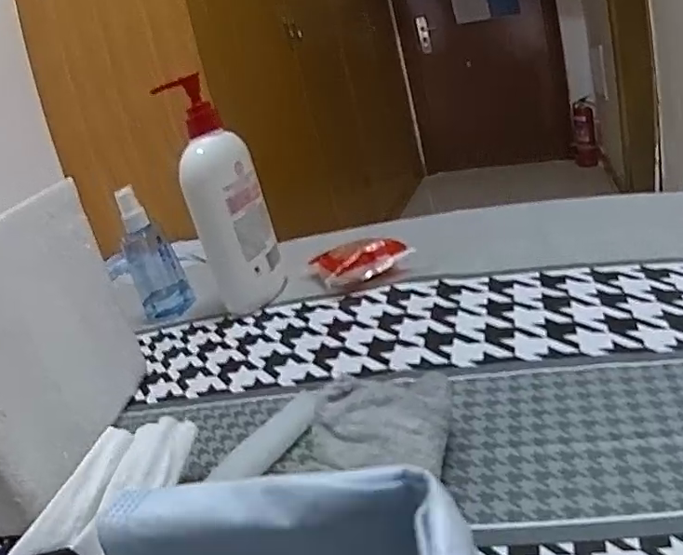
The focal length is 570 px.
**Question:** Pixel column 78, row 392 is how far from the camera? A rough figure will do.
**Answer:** 33 cm

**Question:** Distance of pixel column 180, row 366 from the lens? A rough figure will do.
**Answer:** 41 cm

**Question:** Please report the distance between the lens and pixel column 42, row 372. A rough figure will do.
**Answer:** 31 cm

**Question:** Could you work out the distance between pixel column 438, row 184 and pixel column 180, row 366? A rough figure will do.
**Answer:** 337 cm

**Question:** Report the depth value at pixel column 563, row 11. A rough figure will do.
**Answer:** 325 cm

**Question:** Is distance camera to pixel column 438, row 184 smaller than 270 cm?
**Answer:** No

